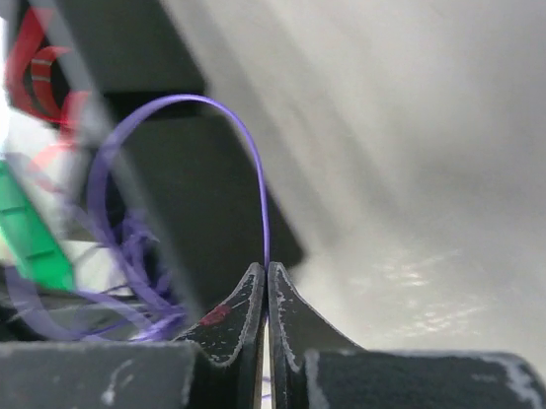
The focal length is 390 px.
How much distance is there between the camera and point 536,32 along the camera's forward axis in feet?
0.400

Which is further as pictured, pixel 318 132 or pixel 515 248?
pixel 318 132

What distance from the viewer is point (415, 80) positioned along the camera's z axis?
0.153 m

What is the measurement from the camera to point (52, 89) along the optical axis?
310mm

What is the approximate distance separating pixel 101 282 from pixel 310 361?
1.711ft

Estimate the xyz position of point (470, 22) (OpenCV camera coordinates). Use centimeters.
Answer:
(6.9, -6.3, 13.4)

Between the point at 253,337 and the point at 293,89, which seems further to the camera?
the point at 293,89

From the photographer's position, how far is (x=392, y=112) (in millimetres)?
162

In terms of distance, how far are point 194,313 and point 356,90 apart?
0.119 m

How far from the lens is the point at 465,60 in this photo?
13.8cm

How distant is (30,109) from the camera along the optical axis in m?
0.312

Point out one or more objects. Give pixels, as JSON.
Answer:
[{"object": "single purple strand", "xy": [264, 226]}]

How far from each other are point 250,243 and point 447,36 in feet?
0.402

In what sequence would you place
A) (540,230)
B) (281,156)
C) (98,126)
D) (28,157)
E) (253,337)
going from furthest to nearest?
(28,157), (281,156), (98,126), (540,230), (253,337)

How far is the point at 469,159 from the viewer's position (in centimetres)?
14.4

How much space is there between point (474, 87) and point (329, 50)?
0.068m

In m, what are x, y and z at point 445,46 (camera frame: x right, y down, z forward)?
(0.063, -0.058, 0.142)

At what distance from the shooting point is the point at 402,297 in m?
0.178
